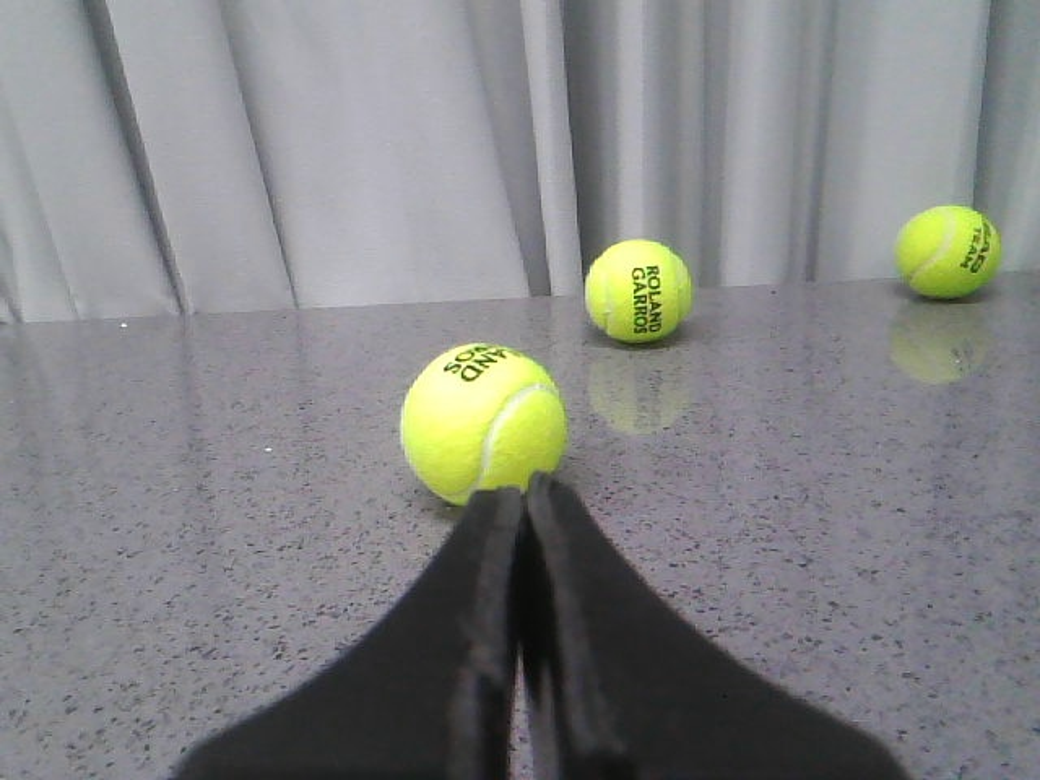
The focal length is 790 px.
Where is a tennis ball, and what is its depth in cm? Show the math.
Location: (481, 413)
Edge pixels: (402, 438), (561, 400)
Size in pixels = √((561 − 402)² + (438 − 400)²) = 163 px
Real size ≈ 6.6 cm
Depth = focal length × real size / size in pixels = 790 × 6.6 / 163 = 32.0 cm
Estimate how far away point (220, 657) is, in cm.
25.6
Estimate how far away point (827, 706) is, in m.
0.219
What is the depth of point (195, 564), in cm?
30.9
